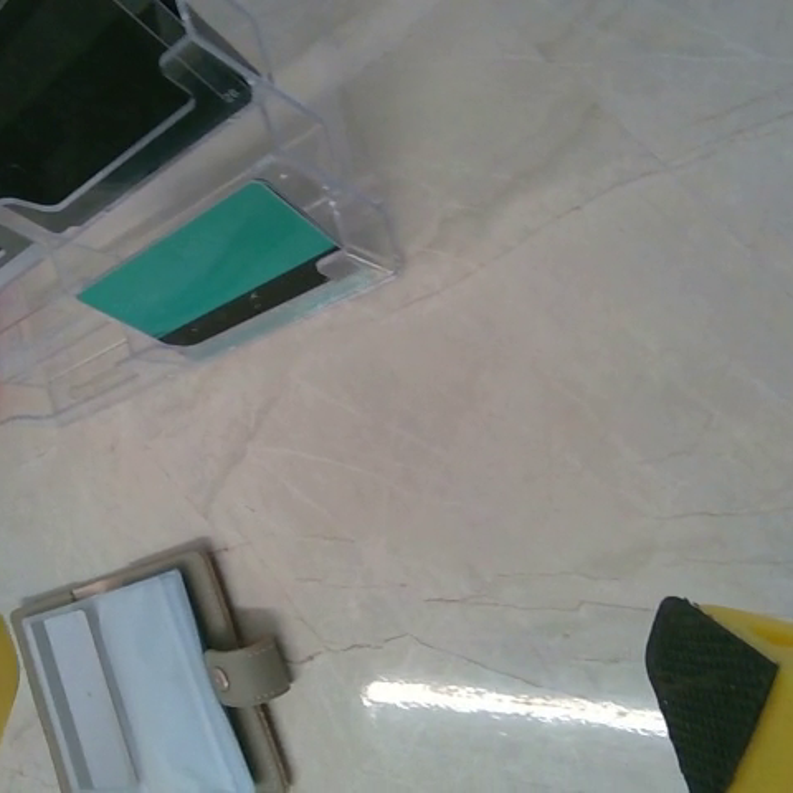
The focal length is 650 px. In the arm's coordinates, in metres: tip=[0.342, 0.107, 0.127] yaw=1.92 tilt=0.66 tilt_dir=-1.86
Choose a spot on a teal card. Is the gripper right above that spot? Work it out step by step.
Teal card: at (210, 265)
Spot straight below the gripper: (545, 487)
Gap right in the picture ≈ -0.092 m
Gap up in the picture ≈ 0.068 m
Picture right, in the arm's axes = (cos(yaw), sin(yaw)) = (cos(1.92), sin(1.92)) = (-0.342, 0.940)
Picture up, in the arm's axes = (-sin(yaw), cos(yaw)) = (-0.940, -0.342)
Move = gap right * picture right + gap up * picture up = -0.092 * (-0.342, 0.940) + 0.068 * (-0.940, -0.342) = (-0.032, -0.110) m
New position = tip + move = (0.342, 0.107) + (-0.032, -0.110) = (0.310, -0.003) m
Length of the move = sqrt((-0.032)^2 + (-0.110)^2) = 0.115 m
Lined up (within 0.02 m)? 0.115 >= 0.02, so no
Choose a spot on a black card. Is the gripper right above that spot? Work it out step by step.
Black card: at (53, 99)
Spot straight below the gripper: (545, 487)
Gap right in the picture ≈ -0.106 m
Gap up in the picture ≈ 0.108 m
Picture right, in the arm's axes = (cos(yaw), sin(yaw)) = (cos(1.92), sin(1.92)) = (-0.342, 0.940)
Picture up, in the arm's axes = (-sin(yaw), cos(yaw)) = (-0.940, -0.342)
Move = gap right * picture right + gap up * picture up = -0.106 * (-0.342, 0.940) + 0.108 * (-0.940, -0.342) = (-0.065, -0.137) m
New position = tip + move = (0.342, 0.107) + (-0.065, -0.137) = (0.277, -0.030) m
Length of the move = sqrt((-0.065)^2 + (-0.137)^2) = 0.152 m
Lined up (within 0.02 m)? 0.152 >= 0.02, so no
